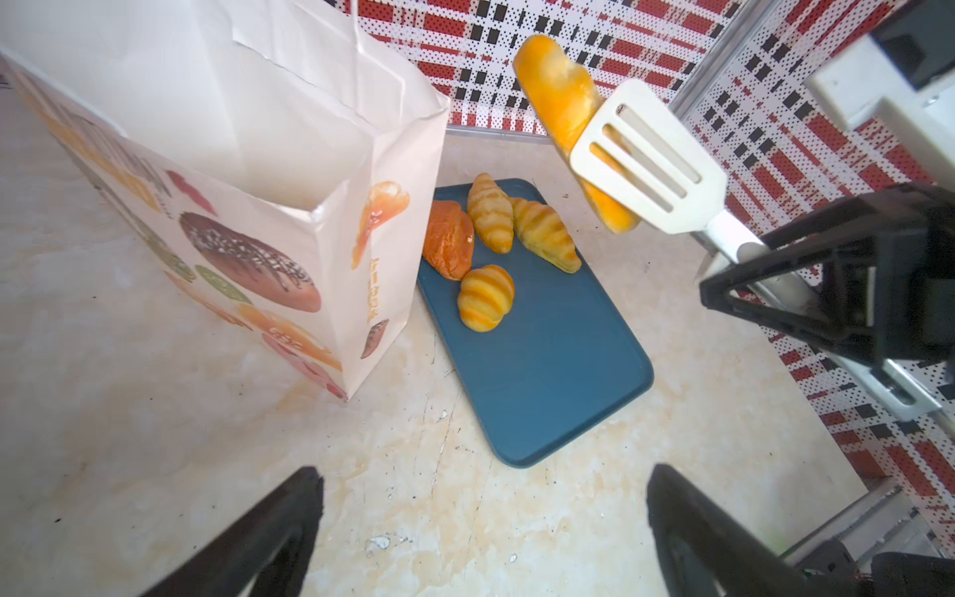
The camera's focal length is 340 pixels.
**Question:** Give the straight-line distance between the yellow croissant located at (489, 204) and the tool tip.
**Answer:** 43 centimetres.

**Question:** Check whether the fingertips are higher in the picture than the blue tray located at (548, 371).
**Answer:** No.

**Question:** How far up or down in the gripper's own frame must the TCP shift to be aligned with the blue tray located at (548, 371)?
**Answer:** 19 centimetres down.

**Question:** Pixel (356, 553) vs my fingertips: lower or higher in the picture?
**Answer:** Lower.

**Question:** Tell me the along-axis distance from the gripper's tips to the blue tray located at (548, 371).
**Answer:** 28 centimetres.

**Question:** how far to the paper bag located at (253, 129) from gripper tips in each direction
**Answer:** 19 centimetres left, 8 centimetres up and 26 centimetres forward.

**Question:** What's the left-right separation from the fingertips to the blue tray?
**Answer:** 9 centimetres right.

